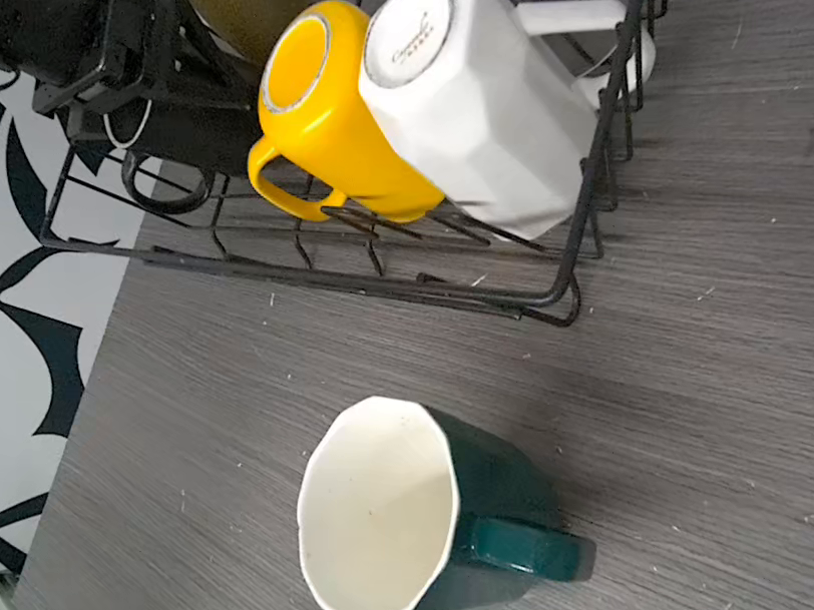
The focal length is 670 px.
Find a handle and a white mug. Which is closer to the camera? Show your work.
Handle: at (513, 546), depth ≈ 24.1 cm
White mug: at (480, 107), depth ≈ 26.9 cm
Comparison: 24.1 < 26.9
Answer: handle
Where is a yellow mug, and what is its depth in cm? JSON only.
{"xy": [320, 128], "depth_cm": 32.8}
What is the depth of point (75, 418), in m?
0.642
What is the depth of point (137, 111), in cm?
42.1
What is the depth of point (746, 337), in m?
0.307
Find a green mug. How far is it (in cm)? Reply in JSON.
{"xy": [427, 508], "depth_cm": 33.9}
